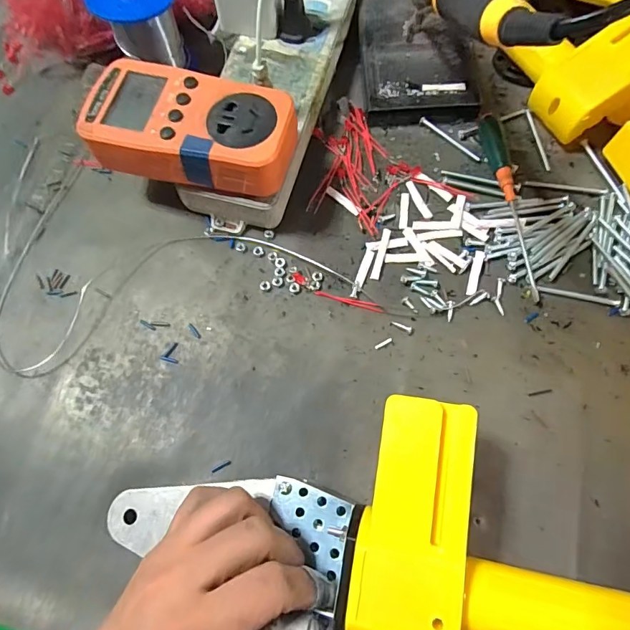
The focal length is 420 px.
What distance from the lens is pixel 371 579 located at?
7.08 inches

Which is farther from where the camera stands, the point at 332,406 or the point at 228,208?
the point at 228,208

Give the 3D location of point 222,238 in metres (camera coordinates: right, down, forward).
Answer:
(-0.066, -0.054, 0.305)

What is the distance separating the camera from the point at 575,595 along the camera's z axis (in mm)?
175

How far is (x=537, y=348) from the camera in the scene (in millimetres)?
274

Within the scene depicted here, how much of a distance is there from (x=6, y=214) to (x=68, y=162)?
0.060 meters

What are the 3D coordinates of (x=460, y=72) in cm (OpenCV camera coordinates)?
(11.4, -18.9, 34.2)

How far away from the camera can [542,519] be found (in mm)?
235

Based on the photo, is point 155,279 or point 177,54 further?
point 177,54

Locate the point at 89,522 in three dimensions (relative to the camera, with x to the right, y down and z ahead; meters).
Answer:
(-0.132, 0.122, 0.241)

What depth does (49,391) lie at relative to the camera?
26.8 cm

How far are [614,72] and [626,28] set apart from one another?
0.031 m

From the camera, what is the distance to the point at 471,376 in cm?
26.6

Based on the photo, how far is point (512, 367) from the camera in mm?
269

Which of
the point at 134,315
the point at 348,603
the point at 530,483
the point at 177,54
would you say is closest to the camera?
the point at 348,603

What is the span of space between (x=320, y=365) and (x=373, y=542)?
112 millimetres

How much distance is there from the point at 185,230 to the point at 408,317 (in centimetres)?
16.9

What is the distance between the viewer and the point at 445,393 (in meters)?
0.263

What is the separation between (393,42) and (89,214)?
273 mm

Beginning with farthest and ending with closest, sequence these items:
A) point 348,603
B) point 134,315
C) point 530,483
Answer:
1. point 134,315
2. point 530,483
3. point 348,603

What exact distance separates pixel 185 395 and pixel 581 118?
32.8cm

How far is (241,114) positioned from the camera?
0.260 metres

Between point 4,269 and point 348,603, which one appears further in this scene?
point 4,269
